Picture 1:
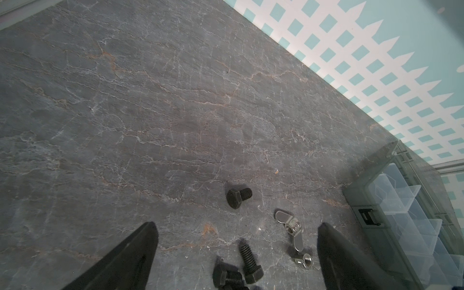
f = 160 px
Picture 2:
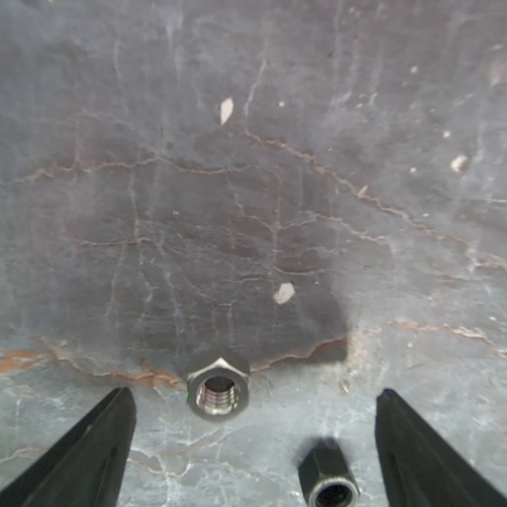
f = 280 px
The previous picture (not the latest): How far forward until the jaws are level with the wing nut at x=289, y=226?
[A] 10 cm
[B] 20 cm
[A] 10 cm
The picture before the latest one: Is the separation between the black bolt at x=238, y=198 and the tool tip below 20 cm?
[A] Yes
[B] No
[A] Yes
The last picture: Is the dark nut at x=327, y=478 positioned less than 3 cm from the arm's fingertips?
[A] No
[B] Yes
[A] No
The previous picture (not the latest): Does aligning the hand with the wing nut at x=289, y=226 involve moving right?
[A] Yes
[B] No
[A] Yes
